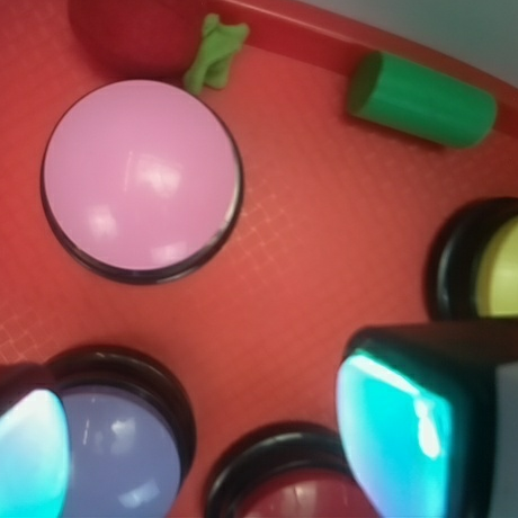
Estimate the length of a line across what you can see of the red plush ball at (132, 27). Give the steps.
True size ≈ 4.9 cm
Endpoints: (73, 27), (201, 27)
Size in pixels = 201 - 73 = 128 px
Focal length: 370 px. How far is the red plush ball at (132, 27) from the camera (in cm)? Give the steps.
Distance from the camera = focal length · true size / size in pixels = 370 · 4.9 / 128 = 14.2 cm
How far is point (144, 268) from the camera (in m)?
0.139
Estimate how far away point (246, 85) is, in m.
0.172
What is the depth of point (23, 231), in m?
0.165
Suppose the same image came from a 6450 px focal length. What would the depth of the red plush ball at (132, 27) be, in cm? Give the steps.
Distance from the camera = focal length · true size / size in pixels = 6450 · 4.9 / 128 = 246.9 cm
